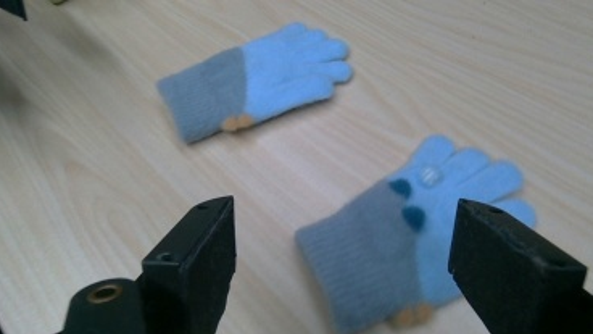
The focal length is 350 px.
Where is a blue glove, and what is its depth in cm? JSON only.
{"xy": [274, 75], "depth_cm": 24.3}
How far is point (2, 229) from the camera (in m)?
0.20
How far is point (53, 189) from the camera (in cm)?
21.4
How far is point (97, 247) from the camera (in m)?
0.20
